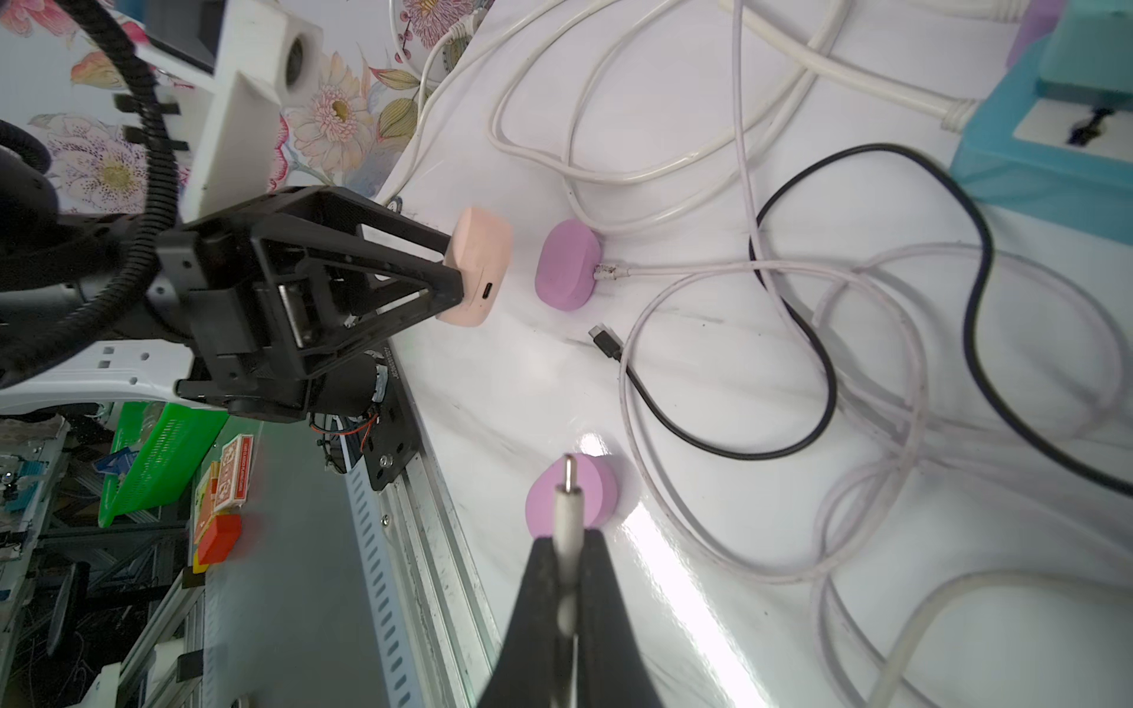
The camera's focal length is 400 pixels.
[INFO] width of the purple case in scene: 4.2 centimetres
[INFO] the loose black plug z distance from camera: 25.7 centimetres
